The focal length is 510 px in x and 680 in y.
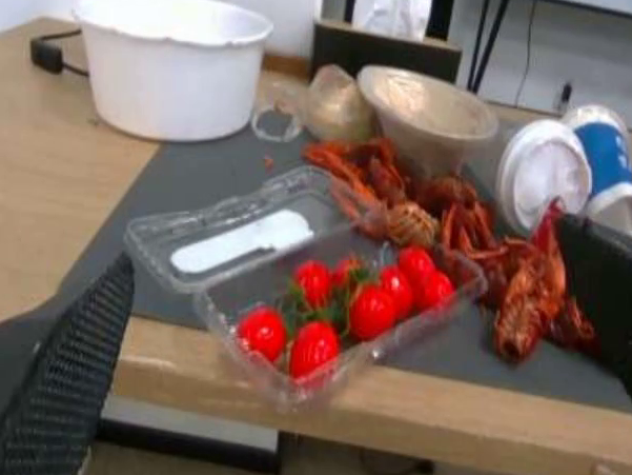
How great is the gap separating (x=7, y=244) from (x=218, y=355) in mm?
175

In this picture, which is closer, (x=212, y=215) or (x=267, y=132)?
(x=212, y=215)

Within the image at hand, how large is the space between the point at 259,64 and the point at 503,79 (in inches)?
105.18

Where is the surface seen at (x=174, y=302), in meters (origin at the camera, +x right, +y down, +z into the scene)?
(-0.094, 0.033, 0.337)

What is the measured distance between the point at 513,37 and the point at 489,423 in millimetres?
2883

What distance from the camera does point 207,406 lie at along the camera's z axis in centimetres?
29.9

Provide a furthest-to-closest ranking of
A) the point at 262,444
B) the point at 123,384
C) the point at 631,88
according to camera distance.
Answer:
the point at 631,88
the point at 262,444
the point at 123,384

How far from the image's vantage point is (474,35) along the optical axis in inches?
107.48

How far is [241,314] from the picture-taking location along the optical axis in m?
0.332

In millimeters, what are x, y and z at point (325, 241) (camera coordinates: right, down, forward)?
(8, 3, 387)

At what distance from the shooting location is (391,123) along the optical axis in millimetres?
510

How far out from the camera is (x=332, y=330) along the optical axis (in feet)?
0.981

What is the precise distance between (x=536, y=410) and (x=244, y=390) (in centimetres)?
17.8

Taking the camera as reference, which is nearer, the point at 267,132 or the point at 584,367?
the point at 584,367

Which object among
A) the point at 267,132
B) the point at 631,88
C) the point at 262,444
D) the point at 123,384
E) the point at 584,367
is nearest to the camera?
the point at 123,384

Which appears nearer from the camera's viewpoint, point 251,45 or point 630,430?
point 630,430

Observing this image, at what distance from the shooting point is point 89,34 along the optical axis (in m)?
0.504

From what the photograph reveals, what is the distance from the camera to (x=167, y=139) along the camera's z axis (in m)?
0.537

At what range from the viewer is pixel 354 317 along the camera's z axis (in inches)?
12.78

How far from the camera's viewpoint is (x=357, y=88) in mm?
593

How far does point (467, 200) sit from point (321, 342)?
0.832ft

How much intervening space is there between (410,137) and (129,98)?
11.30 inches

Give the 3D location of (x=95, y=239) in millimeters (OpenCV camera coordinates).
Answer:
(-167, 2, 381)
